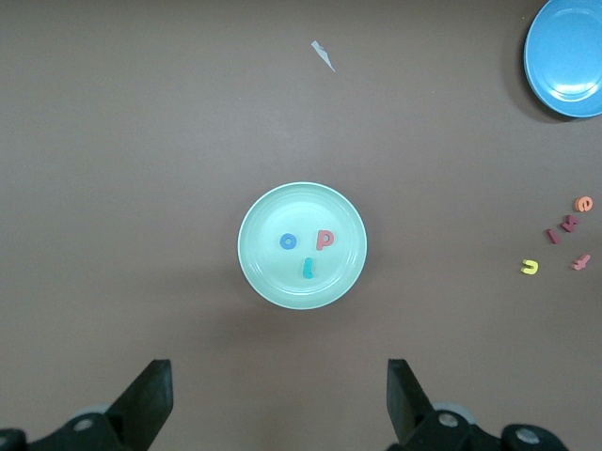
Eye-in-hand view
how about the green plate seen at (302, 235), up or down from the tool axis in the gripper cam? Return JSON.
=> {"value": "up"}
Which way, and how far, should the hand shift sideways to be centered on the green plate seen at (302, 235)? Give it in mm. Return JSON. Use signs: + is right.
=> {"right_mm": 7}
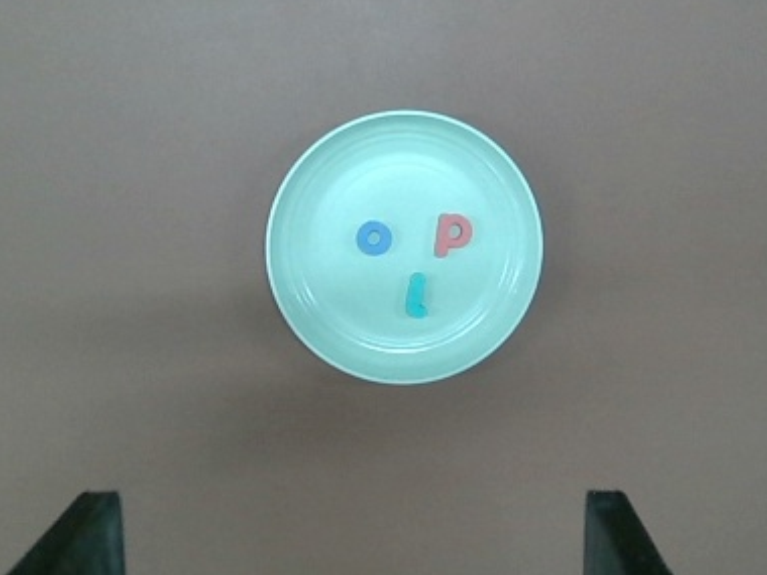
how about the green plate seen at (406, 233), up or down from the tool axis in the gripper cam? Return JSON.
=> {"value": "up"}
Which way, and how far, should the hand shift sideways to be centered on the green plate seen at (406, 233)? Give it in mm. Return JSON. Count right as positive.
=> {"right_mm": 10}
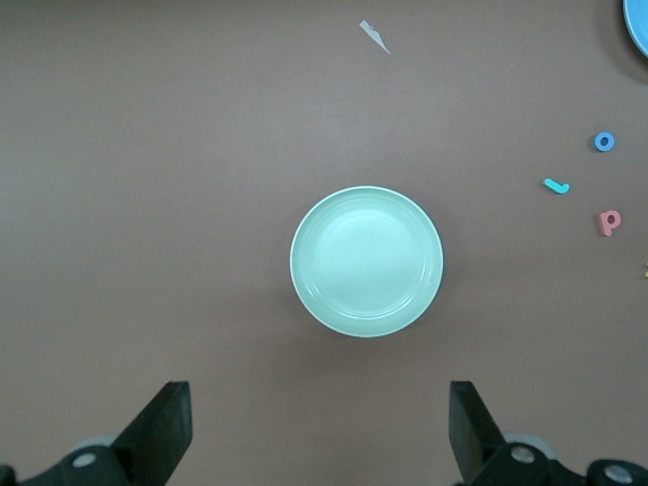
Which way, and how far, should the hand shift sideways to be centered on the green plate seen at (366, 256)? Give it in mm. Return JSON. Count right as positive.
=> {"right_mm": 33}
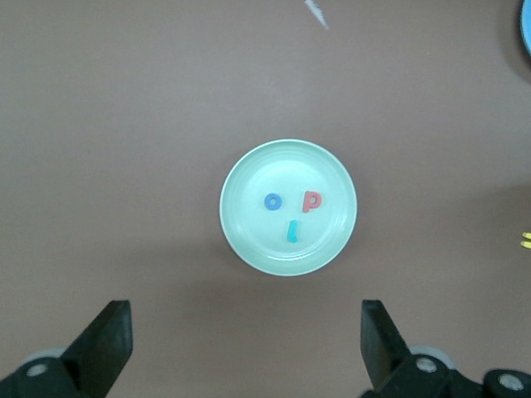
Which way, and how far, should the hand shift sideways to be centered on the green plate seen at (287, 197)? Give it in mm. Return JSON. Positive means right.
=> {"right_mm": 32}
